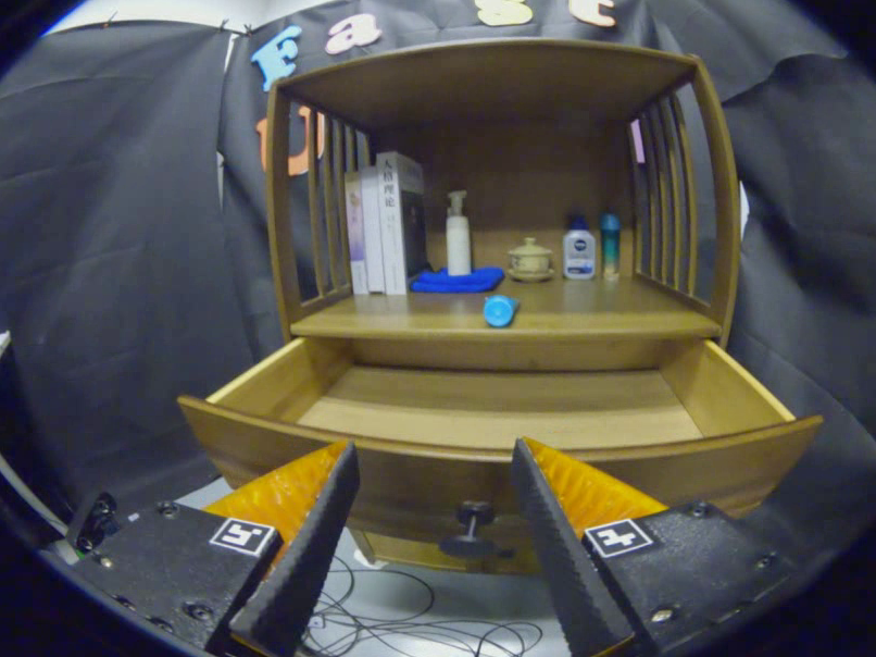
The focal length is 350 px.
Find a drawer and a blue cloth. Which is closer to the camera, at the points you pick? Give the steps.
Drawer: at (676, 423), depth ≈ 31.2 cm
Blue cloth: at (435, 282), depth ≈ 58.7 cm
Depths: 31.2 < 58.7
Closer to the camera: drawer
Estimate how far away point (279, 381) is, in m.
0.36
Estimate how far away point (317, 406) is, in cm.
42.9
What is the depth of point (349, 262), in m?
0.59
